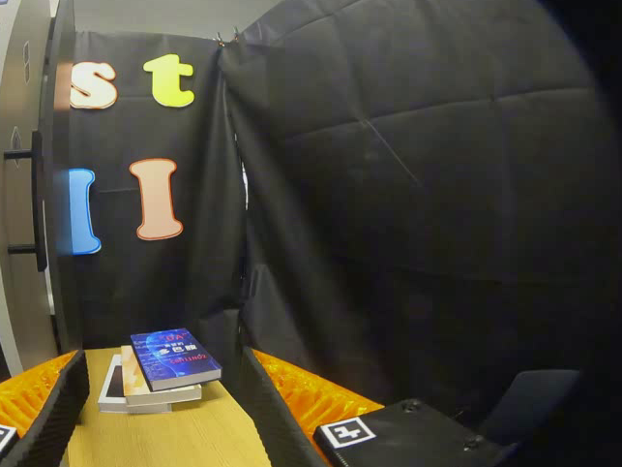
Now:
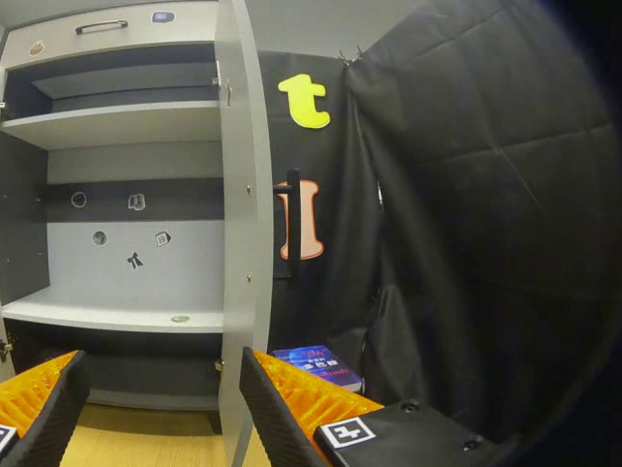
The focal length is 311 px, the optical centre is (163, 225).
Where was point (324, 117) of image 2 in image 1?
[188, 96]
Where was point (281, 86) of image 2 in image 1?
[147, 66]
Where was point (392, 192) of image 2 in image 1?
[255, 169]
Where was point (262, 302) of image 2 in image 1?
out of view
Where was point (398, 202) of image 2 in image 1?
[261, 178]
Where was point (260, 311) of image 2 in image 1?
out of view
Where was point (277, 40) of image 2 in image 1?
[151, 20]
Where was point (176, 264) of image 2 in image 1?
hidden
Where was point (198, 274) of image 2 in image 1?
hidden
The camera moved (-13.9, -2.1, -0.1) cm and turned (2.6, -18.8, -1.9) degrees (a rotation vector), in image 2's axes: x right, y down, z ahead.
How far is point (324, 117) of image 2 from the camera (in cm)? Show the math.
Match in image 1: (188, 96)
Lens distortion: too large to triangulate
Estimated depth ≈ 88.0 cm
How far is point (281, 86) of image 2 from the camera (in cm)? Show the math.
Match in image 1: (147, 66)
Lens distortion: too large to triangulate
Estimated depth ≈ 91.0 cm
